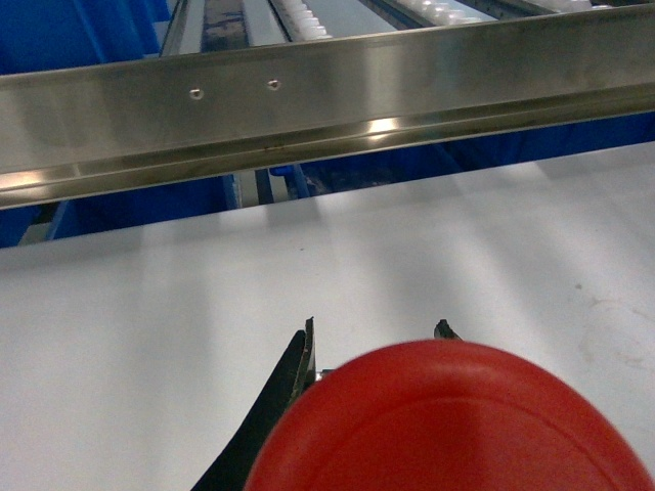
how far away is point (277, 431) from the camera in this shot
0.068 m
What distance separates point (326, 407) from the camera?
0.063 m
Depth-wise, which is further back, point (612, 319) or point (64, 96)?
Point (612, 319)
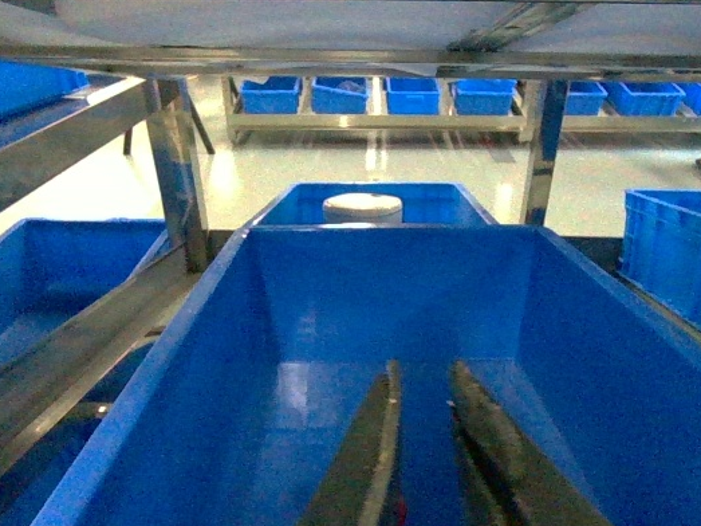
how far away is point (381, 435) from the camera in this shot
0.078 m
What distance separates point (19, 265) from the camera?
1.113 m
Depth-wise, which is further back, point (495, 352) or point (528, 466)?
Point (495, 352)
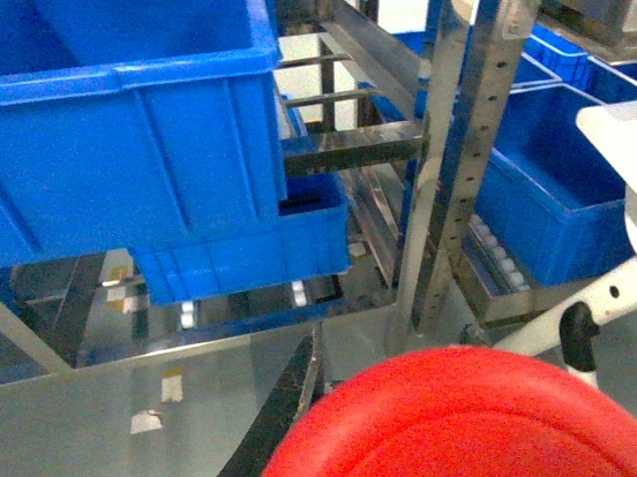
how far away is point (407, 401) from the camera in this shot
0.068 m
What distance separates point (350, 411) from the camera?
0.068 m
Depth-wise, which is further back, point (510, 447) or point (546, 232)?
Point (546, 232)
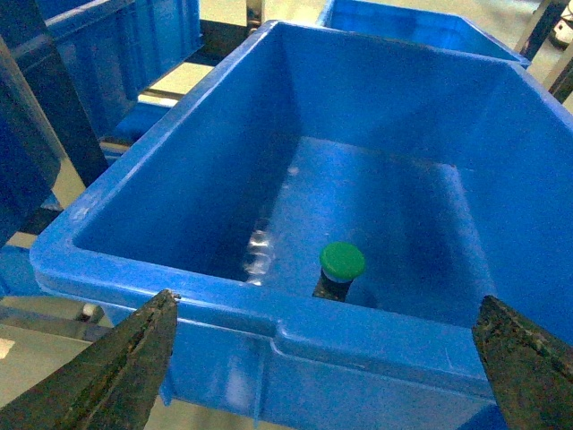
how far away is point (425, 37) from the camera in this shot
0.876 m
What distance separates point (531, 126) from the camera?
0.400 m
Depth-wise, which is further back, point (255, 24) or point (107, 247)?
Point (255, 24)
